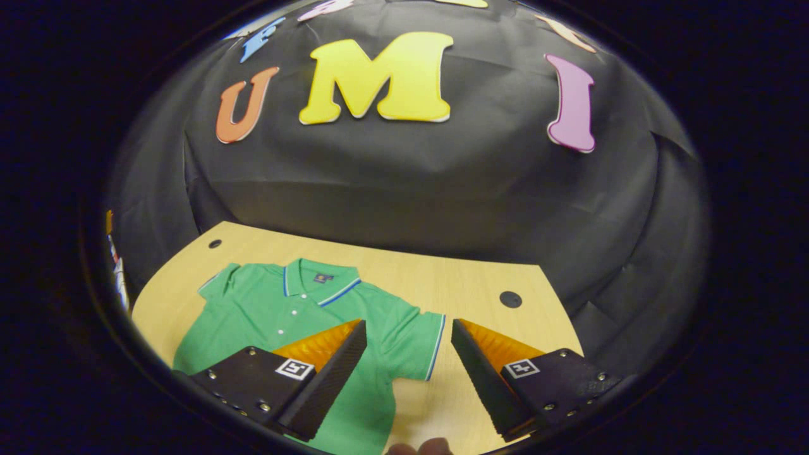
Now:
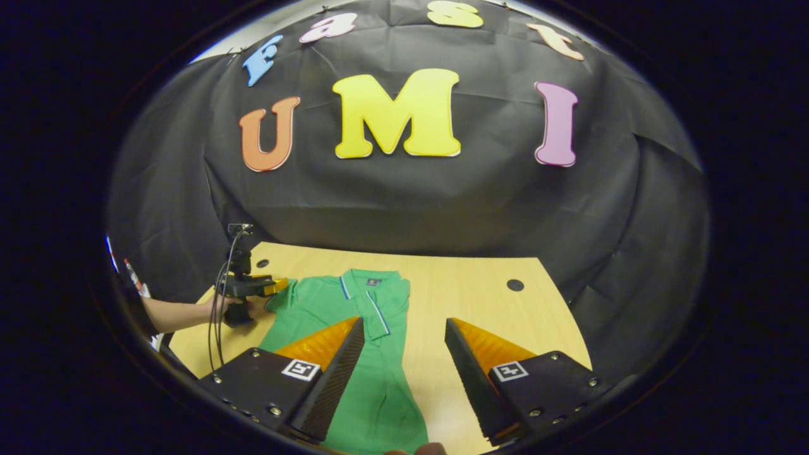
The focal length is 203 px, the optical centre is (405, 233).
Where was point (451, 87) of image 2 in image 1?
[443, 49]
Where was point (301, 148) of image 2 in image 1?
[269, 116]
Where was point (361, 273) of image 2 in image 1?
[311, 265]
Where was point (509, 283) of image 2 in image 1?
[502, 294]
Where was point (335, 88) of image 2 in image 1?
[313, 54]
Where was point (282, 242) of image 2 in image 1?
[242, 223]
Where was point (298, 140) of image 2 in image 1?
[267, 108]
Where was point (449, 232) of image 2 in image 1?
[429, 222]
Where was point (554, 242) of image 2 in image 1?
[560, 248]
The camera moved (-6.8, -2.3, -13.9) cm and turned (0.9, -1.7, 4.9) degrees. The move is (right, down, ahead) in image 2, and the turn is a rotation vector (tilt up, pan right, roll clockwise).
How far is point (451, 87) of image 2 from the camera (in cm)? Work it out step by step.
In image 1: (443, 49)
Lens distortion: too large to triangulate
Depth ≈ 39.8 cm
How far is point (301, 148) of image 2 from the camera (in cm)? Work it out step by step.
In image 1: (269, 116)
Lens distortion: too large to triangulate
Depth ≈ 51.9 cm
